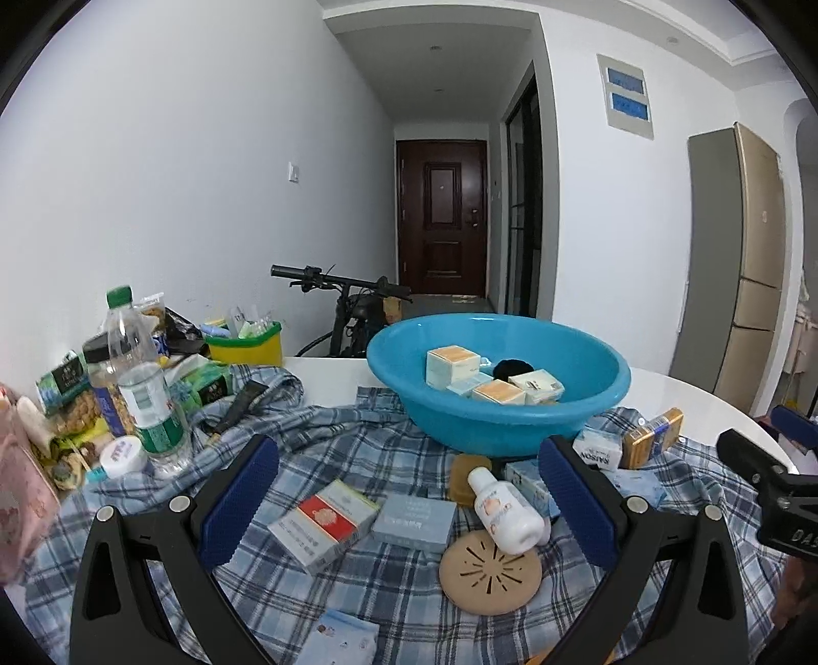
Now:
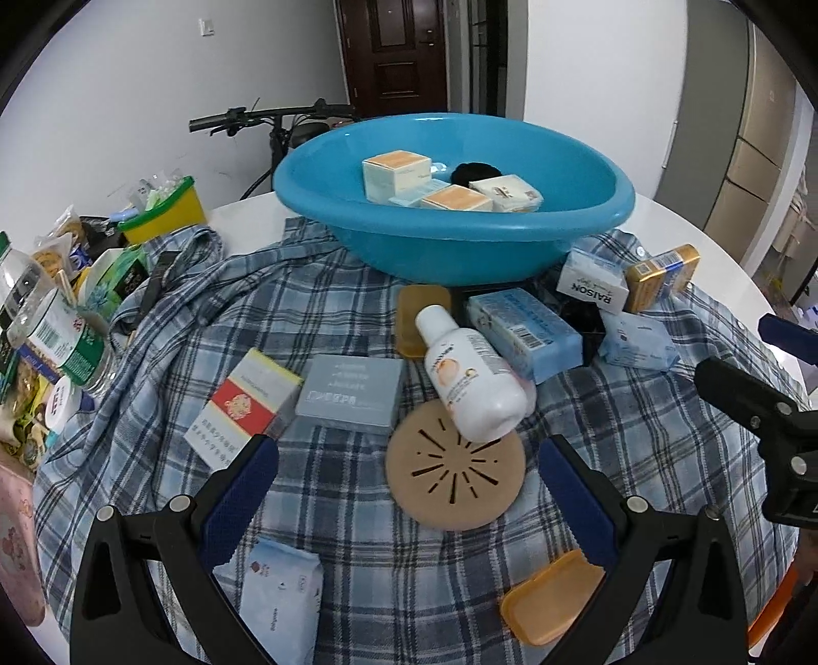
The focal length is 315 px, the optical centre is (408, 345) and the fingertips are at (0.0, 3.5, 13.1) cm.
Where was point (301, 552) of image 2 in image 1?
[365, 622]
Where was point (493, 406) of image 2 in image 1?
[521, 526]
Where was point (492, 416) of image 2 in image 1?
[520, 532]
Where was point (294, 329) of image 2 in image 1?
[368, 474]
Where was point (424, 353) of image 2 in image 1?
[473, 499]
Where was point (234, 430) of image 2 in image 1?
[320, 532]
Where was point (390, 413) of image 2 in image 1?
[446, 536]
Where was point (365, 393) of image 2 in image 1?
[428, 521]
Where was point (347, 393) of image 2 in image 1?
[414, 520]
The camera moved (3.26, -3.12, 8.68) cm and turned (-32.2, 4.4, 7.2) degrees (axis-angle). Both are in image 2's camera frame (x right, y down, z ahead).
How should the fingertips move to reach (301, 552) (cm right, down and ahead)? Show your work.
Same point in image 1: (365, 622)
Lens distortion: too large to triangulate
Depth ≈ 13.8 cm
Right of the camera ≈ -5.9 cm
Down from the camera ≈ 11.4 cm
Offset = (right, down, depth) − fingertips = (-5.9, 11.4, 13.8) − (0.0, 3.5, 13.1) = (-5.9, 7.9, 0.7) cm
Is that point where the fingertips would close? no
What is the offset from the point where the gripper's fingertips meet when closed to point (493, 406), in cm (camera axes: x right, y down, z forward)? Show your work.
Same point in image 1: (521, 526)
Lens distortion: too large to triangulate
Depth ≈ 14.4 cm
Right of the camera ≈ 4.0 cm
Down from the camera ≈ 2.9 cm
Offset = (right, down, depth) − fingertips = (4.0, 2.9, 14.4) − (0.0, 3.5, 13.1) = (4.0, -0.6, 1.3) cm
Is that point where the fingertips would close? maybe
